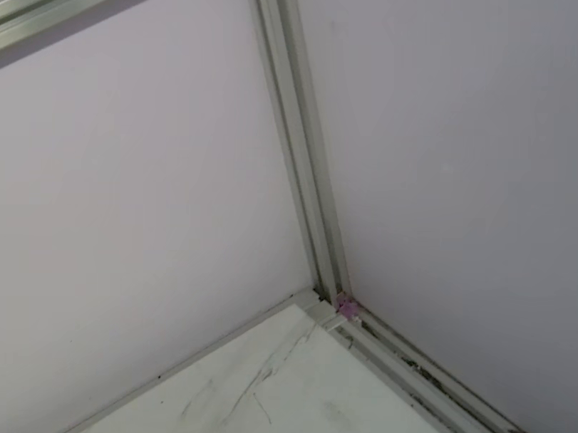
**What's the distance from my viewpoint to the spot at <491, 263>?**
42.7 cm

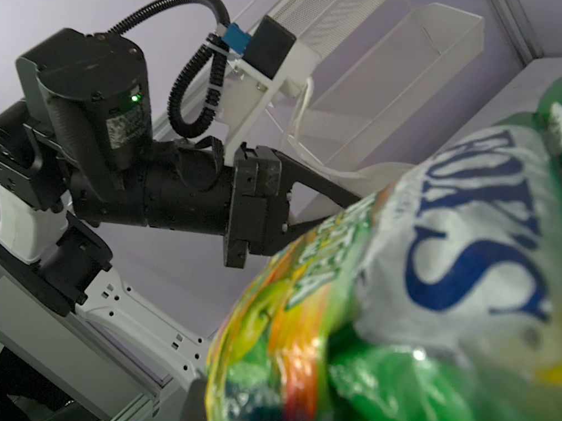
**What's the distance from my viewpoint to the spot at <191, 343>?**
46.3 cm

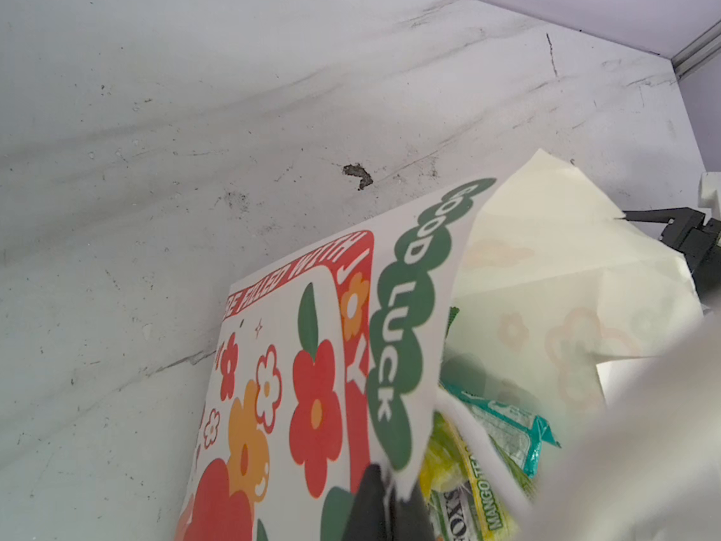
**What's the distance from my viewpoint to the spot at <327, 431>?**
13.3 cm

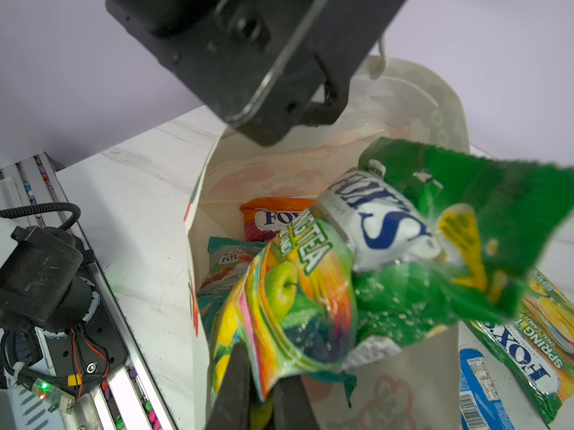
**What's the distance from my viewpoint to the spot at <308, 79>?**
5.2 cm

